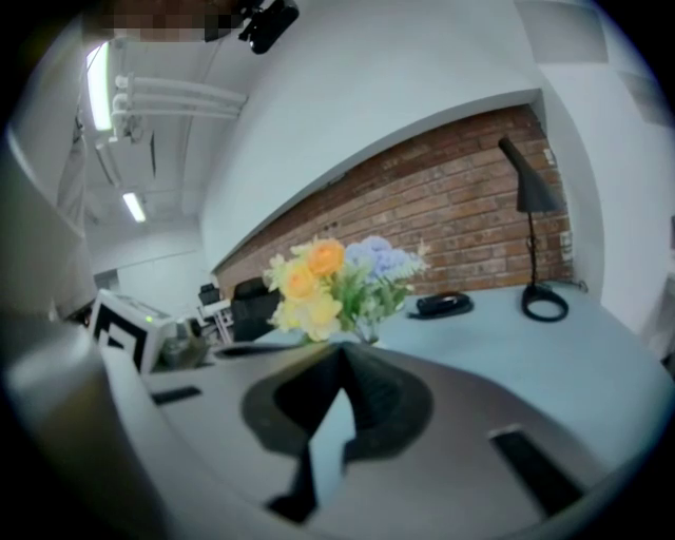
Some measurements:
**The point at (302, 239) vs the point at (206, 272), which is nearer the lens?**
The point at (302, 239)

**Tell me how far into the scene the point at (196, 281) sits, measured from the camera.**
Approx. 3.47m

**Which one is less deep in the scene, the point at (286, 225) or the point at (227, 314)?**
The point at (286, 225)

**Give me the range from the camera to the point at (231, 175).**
Approx. 1.44m

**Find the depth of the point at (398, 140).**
Approx. 0.52m

